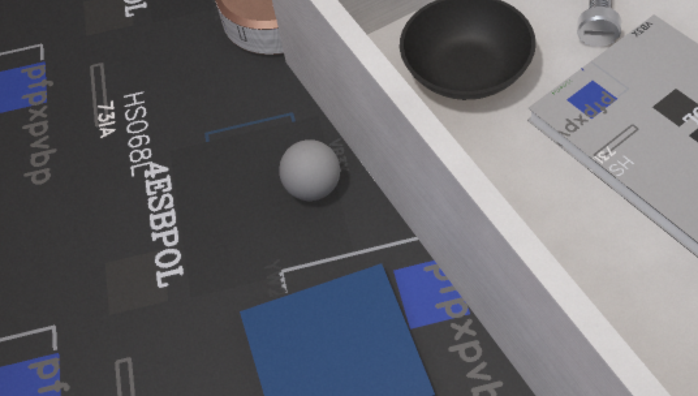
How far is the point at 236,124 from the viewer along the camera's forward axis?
664 mm

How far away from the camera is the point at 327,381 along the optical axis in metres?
0.540

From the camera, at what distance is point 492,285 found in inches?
19.88

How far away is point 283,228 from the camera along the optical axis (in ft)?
2.006

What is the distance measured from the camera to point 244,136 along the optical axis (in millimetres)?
658

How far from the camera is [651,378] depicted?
40.5 centimetres

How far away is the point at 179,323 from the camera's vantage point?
0.580m
